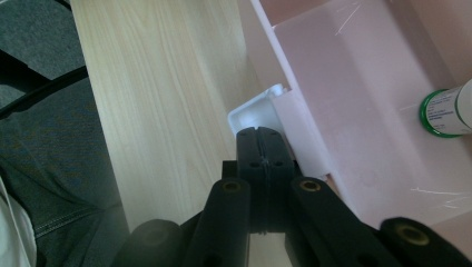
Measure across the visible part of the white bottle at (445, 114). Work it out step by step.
Actual size ≈ 3.8 cm
Endpoints: (445, 89), (445, 137)
Size in pixels = 137 − 89 = 48 px
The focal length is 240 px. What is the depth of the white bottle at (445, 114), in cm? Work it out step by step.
Distance = focal length × actual size / size in pixels = 240 × 3.8 / 48 = 19.0 cm
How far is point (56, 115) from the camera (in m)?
0.313
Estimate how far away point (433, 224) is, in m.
0.191
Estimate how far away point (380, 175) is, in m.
0.198
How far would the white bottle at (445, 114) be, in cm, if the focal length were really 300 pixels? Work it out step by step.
Distance = focal length × actual size / size in pixels = 300 × 3.8 / 48 = 23.8 cm
